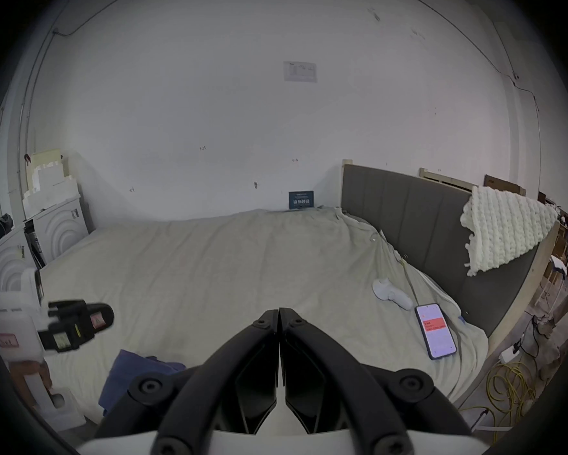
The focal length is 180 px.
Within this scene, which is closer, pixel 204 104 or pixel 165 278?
pixel 165 278

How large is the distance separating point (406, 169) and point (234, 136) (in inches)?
54.38

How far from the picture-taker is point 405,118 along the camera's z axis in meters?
1.12

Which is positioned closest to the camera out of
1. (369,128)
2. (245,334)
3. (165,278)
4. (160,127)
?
(245,334)

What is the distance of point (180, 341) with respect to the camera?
0.33 metres

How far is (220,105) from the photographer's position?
98.0cm

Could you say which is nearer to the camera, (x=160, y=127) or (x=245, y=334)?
(x=245, y=334)

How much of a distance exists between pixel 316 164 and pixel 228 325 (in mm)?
1114

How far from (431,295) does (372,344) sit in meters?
0.25

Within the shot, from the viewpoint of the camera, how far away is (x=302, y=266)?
23.72 inches

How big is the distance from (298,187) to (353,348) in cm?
107.7

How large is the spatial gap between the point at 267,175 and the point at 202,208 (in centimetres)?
51.6

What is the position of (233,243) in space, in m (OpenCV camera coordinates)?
(-0.222, 0.069, 0.787)

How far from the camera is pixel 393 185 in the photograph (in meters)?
0.65

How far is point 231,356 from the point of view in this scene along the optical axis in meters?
0.06

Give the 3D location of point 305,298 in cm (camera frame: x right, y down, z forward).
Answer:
(5.9, 19.2, 47.0)

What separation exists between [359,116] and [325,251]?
41.62 inches

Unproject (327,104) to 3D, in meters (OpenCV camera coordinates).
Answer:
(0.299, -0.839, 1.054)

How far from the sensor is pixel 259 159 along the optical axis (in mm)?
1150

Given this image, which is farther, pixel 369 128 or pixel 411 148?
pixel 411 148

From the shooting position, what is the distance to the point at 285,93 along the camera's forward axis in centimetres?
100.2

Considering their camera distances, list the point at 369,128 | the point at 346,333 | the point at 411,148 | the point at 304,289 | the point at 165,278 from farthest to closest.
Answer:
1. the point at 411,148
2. the point at 369,128
3. the point at 165,278
4. the point at 304,289
5. the point at 346,333

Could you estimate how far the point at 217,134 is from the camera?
105.0 cm
